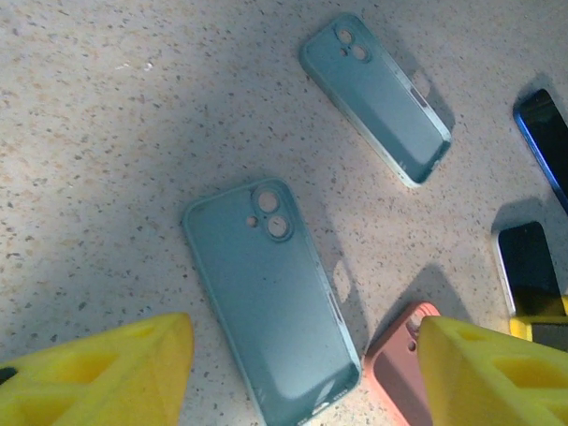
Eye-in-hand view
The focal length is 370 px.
**Question:** If the robot shifts sideways to the camera's left, does it go toward or away from the blue-edged phone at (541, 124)?
**Answer:** away from

**Question:** Turn this picture through a full turn: is the pink case at (391, 367) then on the left or right of it?
**Answer:** right

**Question:** When laying out callouts, which side of the blue-edged phone, left or right, is nearer the gripper?
**Answer:** left

**Question:** If the robot grabbed at the view's centre and missed the pink case at (391, 367), on which side of the pink case at (391, 367) did that attempt land, right or left?
**Answer:** left

